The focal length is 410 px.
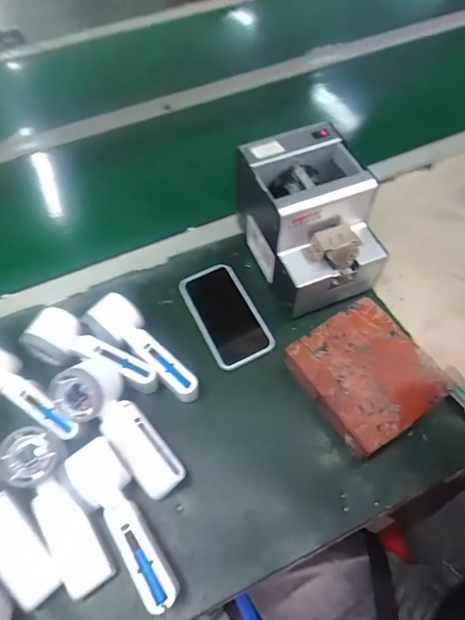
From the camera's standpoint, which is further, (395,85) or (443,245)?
(395,85)

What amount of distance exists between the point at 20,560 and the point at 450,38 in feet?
4.09

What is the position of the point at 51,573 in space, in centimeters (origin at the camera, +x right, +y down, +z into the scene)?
(-16.9, 24.5, 38.3)

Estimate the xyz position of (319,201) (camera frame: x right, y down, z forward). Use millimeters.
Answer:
(97, -120, 455)

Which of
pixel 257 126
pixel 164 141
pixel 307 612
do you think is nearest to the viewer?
pixel 307 612

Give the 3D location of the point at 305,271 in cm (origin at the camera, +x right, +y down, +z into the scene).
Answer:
(8.5, -4.5, 47.8)

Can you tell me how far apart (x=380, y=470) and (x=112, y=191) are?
0.84 meters

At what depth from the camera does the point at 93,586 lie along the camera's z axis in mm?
380

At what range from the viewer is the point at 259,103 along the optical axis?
33.97 inches

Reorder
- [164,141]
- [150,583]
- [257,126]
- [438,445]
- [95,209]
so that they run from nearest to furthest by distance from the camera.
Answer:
[150,583]
[438,445]
[164,141]
[257,126]
[95,209]

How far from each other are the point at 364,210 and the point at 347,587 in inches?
18.58

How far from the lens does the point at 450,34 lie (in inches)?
36.72

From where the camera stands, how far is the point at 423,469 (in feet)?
1.45

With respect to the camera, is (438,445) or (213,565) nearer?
(213,565)

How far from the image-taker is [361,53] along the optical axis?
2.839 ft

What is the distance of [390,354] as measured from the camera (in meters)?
0.47

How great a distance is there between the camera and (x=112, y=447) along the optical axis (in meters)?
0.44

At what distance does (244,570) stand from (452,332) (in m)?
0.37

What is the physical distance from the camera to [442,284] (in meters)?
0.56

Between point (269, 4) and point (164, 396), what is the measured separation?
112.0 centimetres

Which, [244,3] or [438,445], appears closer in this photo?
[438,445]

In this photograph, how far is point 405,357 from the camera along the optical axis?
467mm

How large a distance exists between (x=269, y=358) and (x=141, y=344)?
0.508ft
